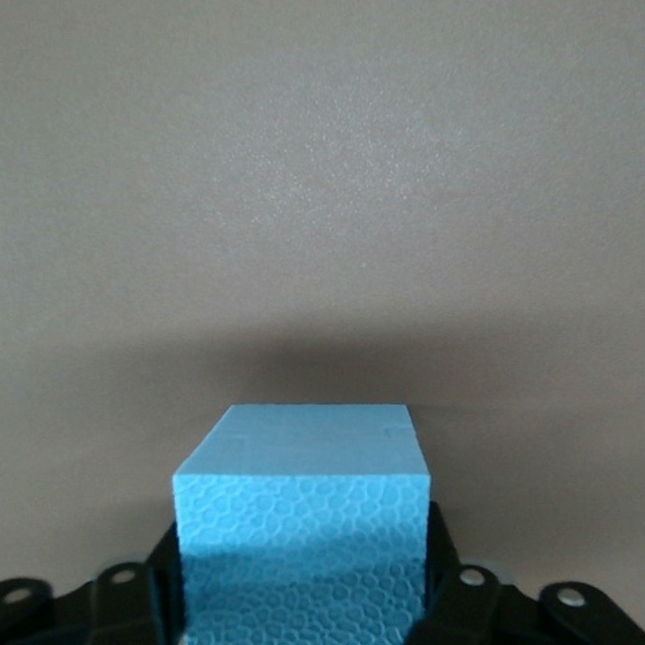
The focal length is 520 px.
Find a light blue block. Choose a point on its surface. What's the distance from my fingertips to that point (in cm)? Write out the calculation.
Where the fingertips would meet: pixel (312, 525), depth ≈ 16.4 cm
Light blue block: pixel (301, 500), depth ≈ 12.1 cm
Ahead = object depth - fingertip depth = 12.1 - 16.4 = -4.3 cm
Right of the fingertips ≈ 0.0 cm
Down from the fingertips ≈ -2.2 cm
Total distance = sqrt(ahead^2 + right^2 + down^2) = sqrt((-4.3)^2 + 0.0^2 + (-2.2)^2) = 4.8 cm
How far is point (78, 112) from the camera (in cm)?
15.3
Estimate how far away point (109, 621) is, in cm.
9.3
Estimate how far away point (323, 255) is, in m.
0.16
